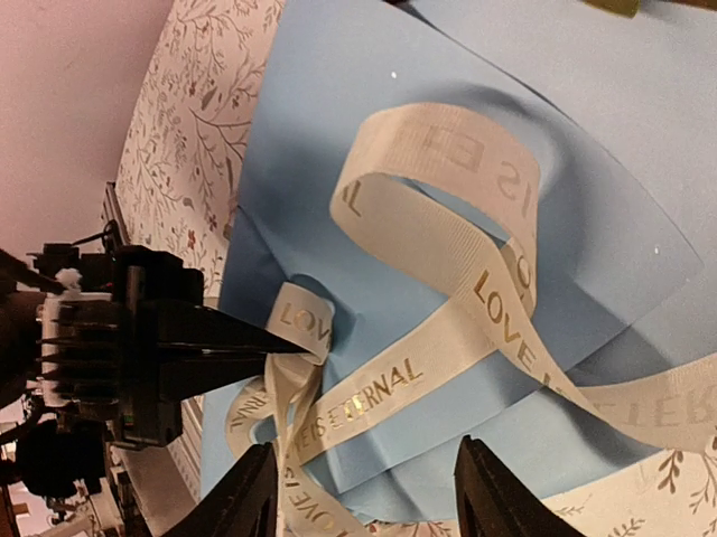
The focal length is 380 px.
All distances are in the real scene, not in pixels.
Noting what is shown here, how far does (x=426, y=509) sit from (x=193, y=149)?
0.350 m

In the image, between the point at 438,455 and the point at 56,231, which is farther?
the point at 56,231

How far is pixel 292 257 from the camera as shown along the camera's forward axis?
18.4cm

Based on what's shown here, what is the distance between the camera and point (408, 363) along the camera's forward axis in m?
0.146

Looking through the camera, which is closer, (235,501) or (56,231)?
(235,501)

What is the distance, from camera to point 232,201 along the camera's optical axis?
0.283 meters

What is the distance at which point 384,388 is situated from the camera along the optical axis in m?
0.153

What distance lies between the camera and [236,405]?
0.201 m

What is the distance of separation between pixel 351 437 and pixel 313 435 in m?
0.023

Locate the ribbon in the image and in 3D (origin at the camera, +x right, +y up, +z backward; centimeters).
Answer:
[471,324], at (3.9, -2.0, -12.9)

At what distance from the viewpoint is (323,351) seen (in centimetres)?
16.8

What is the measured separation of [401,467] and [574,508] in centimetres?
8.0

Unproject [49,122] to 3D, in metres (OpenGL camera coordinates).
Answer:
(-0.526, 0.244, -0.465)

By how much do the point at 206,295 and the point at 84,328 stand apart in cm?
23.7

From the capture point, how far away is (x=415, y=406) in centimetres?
14.5

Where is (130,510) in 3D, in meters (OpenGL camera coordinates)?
(-0.569, -0.605, -0.691)

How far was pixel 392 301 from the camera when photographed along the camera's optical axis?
0.152 metres

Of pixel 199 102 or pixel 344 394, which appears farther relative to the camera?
pixel 199 102
